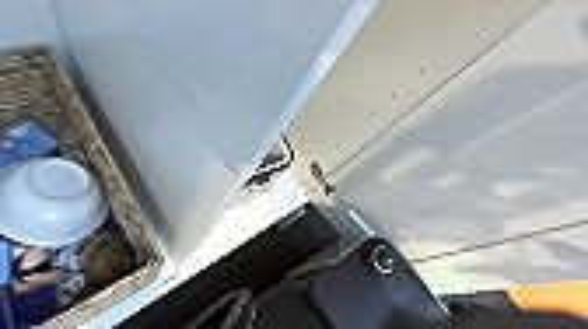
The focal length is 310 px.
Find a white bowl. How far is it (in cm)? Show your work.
Position in the image: (54, 208)
Opposite edges: (54, 159), (54, 243)
Size in pixels = 243 − 159 = 84 px
True size ≈ 15.0 cm
Depth = focal length × true size / size in pixels = 310 × 15.0 / 84 = 55.4 cm
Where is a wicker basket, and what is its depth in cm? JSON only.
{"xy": [40, 99], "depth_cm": 66.0}
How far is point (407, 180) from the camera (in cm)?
64.8
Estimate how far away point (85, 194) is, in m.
0.57
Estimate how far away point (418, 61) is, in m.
0.51
